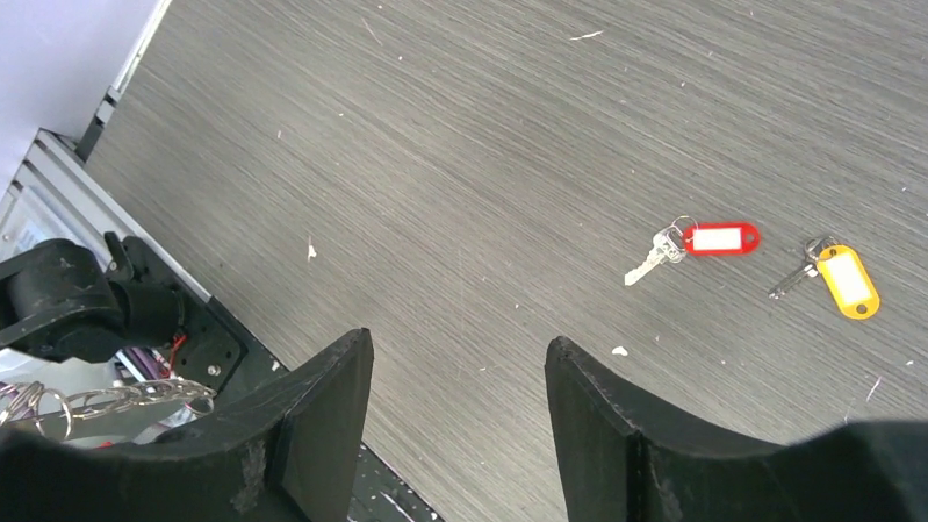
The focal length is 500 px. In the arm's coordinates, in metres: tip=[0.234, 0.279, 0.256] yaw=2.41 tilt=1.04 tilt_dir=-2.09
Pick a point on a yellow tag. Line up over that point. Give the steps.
Yellow tag: at (844, 280)
Spot straight below the gripper: (569, 347)
Error right in the image ≈ 0.176 m
Error up in the image ≈ 0.041 m
Image right, in the arm's axes = (cos(yaw), sin(yaw)) = (cos(2.41), sin(2.41)) = (-0.744, 0.668)
Image up, in the arm's axes = (-sin(yaw), cos(yaw)) = (-0.668, -0.744)
Move = error right × image right + error up × image up = 0.176 × (-0.744, 0.668) + 0.041 × (-0.668, -0.744) = (-0.158, 0.087) m
Target = tip + move = (0.234, 0.279) + (-0.158, 0.087) = (0.076, 0.366) m
Length of the move = √((-0.158)² + 0.087²) = 0.180 m
Lined up before moving (within 0.02 m)? 0.180 ≥ 0.02, so no
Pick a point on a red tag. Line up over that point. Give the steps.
Red tag: at (705, 241)
Spot straight below the gripper: (569, 347)
Error right in the image ≈ 0.097 m
Error up in the image ≈ 0.072 m
Image right, in the arm's axes = (cos(yaw), sin(yaw)) = (cos(2.41), sin(2.41)) = (-0.744, 0.668)
Image up, in the arm's axes = (-sin(yaw), cos(yaw)) = (-0.668, -0.744)
Move = error right × image right + error up × image up = 0.097 × (-0.744, 0.668) + 0.072 × (-0.668, -0.744) = (-0.120, 0.011) m
Target = tip + move = (0.234, 0.279) + (-0.120, 0.011) = (0.114, 0.290) m
Length of the move = √((-0.120)² + 0.011²) = 0.121 m
Lined up before moving (within 0.02 m)? 0.121 ≥ 0.02, so no
